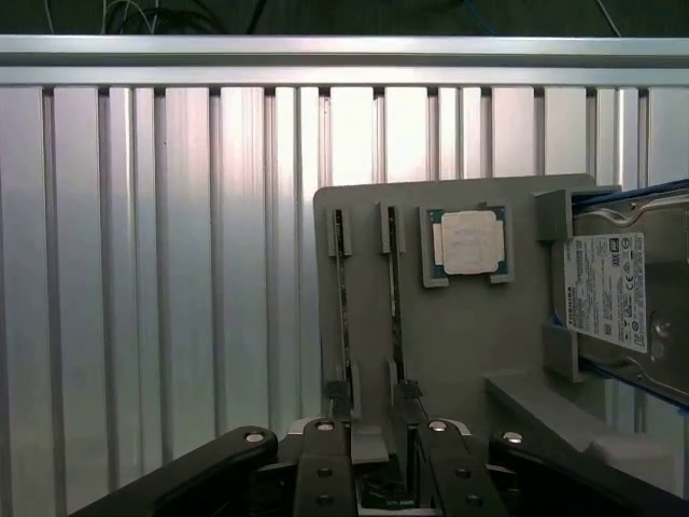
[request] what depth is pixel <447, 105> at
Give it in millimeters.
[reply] The camera is 311 mm from pixel <447, 105>.
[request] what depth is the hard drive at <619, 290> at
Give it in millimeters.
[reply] The camera is 230 mm from the hard drive at <619, 290>.
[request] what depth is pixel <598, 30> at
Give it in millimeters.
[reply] The camera is 1169 mm from pixel <598, 30>.
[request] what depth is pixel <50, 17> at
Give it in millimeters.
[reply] The camera is 1150 mm from pixel <50, 17>.
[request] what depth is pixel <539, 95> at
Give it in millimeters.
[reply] The camera is 315 mm from pixel <539, 95>.
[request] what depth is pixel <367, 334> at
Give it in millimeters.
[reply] The camera is 303 mm from pixel <367, 334>.
